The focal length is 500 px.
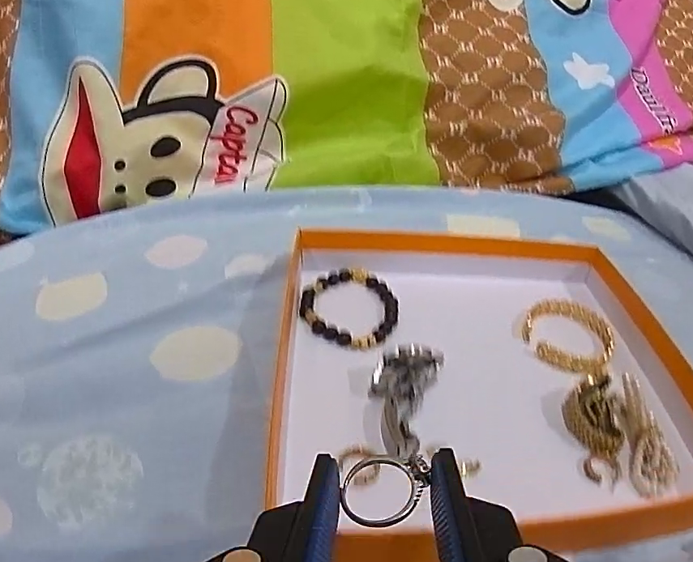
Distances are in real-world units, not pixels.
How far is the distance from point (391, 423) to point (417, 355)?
0.128 feet

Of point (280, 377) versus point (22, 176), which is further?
point (22, 176)

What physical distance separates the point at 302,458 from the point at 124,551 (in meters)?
0.085

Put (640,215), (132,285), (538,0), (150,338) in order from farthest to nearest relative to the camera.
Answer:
(538,0) → (640,215) → (132,285) → (150,338)

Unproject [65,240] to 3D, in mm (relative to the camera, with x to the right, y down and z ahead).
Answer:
(-223, -37, 350)

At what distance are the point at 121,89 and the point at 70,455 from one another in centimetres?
29.5

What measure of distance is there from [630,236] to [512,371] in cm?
26.3

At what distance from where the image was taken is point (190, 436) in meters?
0.205

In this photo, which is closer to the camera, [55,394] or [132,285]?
[55,394]

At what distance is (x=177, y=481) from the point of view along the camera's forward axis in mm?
185

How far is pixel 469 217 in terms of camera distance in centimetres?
40.6

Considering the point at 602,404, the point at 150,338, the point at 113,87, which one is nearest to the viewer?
the point at 602,404

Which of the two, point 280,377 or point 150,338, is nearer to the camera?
point 280,377

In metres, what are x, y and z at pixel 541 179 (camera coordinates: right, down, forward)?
(0.193, -0.105, 0.464)

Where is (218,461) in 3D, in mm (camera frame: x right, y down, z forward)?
(-55, 75, 195)

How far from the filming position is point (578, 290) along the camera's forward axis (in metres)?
0.319

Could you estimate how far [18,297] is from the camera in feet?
0.945

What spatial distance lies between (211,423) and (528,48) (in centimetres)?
48.6

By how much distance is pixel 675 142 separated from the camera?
513 millimetres

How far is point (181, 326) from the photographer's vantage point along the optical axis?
26.7 cm

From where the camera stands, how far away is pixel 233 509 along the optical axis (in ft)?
0.578

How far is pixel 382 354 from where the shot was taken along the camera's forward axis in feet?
0.847

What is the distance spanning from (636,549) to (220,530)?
168 millimetres
